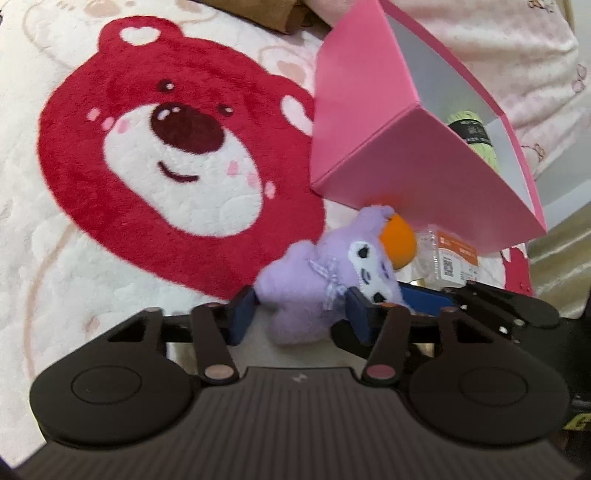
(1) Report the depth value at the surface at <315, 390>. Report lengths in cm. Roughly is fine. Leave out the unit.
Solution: 5
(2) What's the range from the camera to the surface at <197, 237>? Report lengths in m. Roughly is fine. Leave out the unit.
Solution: 0.15
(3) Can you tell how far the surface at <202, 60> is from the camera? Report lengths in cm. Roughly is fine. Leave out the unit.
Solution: 19
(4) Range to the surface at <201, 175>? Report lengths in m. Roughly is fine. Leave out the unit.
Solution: 0.16
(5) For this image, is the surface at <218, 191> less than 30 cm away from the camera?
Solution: Yep.
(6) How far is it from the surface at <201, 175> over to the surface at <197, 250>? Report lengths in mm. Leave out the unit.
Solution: 48
